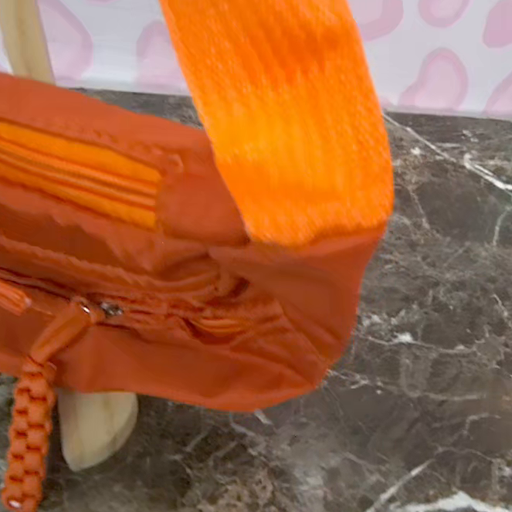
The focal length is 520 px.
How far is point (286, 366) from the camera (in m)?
0.185
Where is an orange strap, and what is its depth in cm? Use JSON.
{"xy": [269, 48], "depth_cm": 9.6}
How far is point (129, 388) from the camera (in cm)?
19.7
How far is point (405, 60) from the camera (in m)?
0.424
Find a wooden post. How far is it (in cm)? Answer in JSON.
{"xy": [99, 418], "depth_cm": 21.1}
